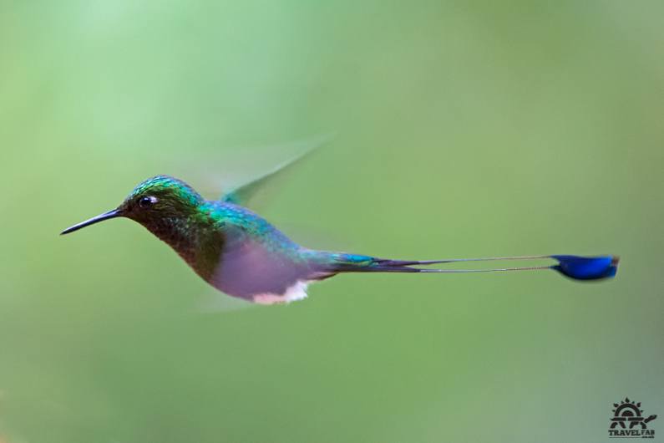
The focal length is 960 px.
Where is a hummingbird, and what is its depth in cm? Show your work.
Pixel: (274, 253)
Endpoints: (61, 232), (612, 274)
Apparent span = sqrt((612 - 61)^2 + (274 - 232)^2) = 553 px
Actual span ≈ 12.0 cm
Depth = focal length * actual span / apparent span = 960 * 12.0 / 553 = 20.8 cm
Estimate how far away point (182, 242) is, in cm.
20.2
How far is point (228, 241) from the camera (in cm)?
21.1
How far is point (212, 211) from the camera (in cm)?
21.1
